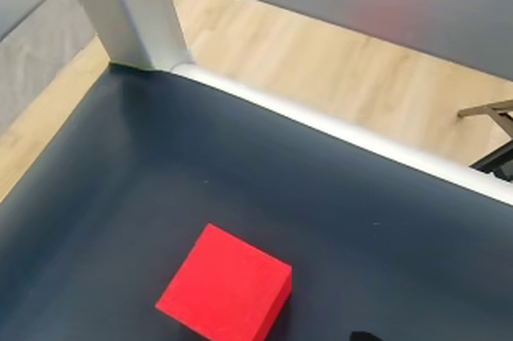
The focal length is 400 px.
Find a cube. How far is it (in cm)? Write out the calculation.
Pixel: (225, 292)
Edges: (201, 336), (255, 248)
Apparent size = √((255 - 201)² + (336 - 248)²) = 103 px
Actual size ≈ 3.1 cm
Distance = focal length × actual size / apparent size = 400 × 3.1 / 103 = 12.0 cm
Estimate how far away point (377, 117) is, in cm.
103.0
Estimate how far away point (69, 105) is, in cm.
113.7
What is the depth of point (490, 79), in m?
1.09
